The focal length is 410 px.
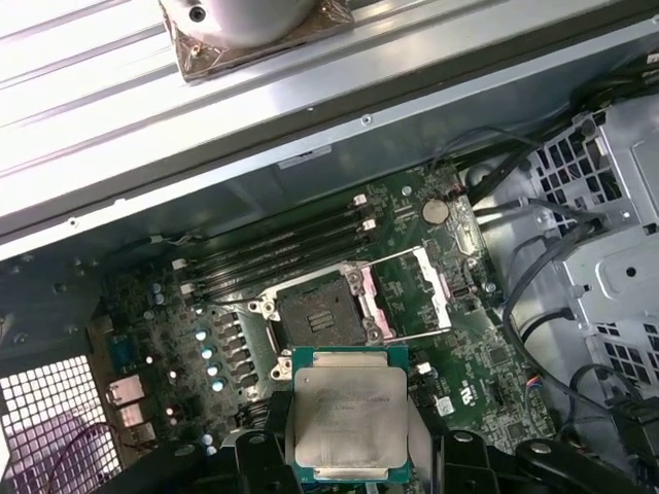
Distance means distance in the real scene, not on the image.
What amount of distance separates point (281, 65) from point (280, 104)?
0.121 feet

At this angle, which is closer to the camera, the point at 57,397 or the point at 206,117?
the point at 57,397

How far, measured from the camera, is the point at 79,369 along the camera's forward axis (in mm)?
276

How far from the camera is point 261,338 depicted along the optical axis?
1.053ft

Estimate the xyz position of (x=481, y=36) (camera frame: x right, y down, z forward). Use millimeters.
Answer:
(135, -188, 354)

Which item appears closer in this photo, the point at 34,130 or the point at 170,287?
the point at 170,287

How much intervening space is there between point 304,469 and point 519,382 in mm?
226

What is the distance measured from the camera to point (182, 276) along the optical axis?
31.1 centimetres

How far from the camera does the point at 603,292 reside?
238 millimetres

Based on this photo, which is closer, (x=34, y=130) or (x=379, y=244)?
(x=379, y=244)

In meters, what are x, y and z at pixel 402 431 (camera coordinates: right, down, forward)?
(0.028, 0.068, 0.154)

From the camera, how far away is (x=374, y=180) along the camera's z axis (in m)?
0.329

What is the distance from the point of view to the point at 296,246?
12.79 inches

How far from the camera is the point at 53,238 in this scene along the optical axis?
0.591 ft

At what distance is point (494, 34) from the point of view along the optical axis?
1.160 ft

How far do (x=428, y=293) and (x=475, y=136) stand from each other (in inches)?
4.95

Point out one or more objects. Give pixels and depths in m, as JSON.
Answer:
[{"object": "cpu cover", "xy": [412, 293], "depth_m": 0.322}]

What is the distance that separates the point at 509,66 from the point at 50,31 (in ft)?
1.311
